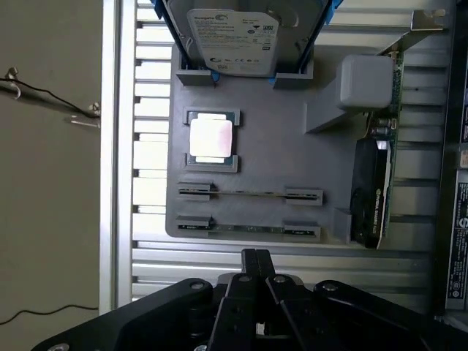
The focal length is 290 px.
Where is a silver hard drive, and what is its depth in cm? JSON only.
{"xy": [235, 36], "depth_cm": 21.1}
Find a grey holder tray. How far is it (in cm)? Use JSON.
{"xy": [292, 158], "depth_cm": 30.2}
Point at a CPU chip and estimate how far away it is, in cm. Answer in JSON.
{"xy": [212, 138], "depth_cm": 29.0}
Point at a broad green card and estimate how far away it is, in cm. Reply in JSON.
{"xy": [377, 176], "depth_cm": 22.8}
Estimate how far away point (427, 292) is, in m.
0.314
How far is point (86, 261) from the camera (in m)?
1.207
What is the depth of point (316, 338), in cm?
7.0
